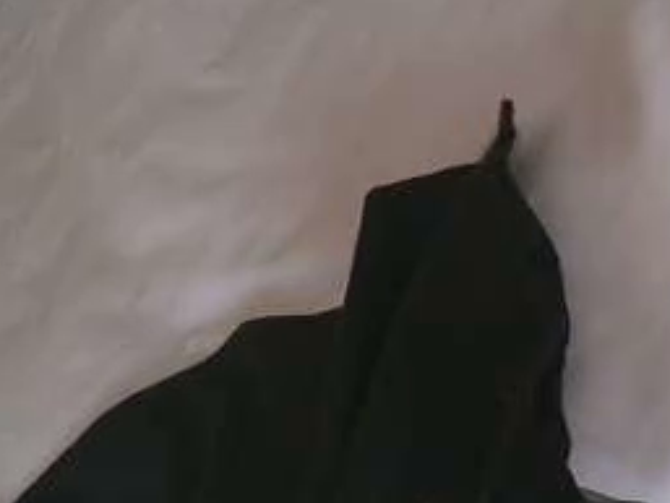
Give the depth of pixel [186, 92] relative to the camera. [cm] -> 58 cm
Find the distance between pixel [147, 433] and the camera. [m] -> 0.43 m
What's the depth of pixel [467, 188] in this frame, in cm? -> 31 cm
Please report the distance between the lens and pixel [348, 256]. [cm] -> 39 cm
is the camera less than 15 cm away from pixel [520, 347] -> no
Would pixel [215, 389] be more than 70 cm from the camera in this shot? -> no
